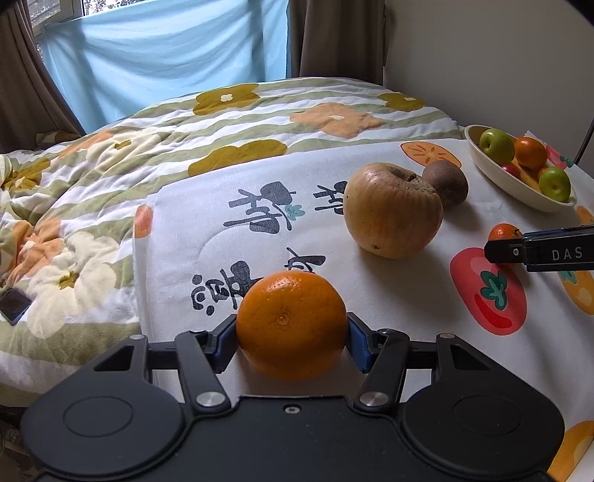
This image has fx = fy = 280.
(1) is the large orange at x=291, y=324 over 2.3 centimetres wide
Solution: yes
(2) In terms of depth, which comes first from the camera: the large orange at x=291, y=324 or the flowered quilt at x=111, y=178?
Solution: large orange
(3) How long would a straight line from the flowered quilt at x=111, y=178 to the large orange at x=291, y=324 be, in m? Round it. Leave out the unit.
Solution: 0.80
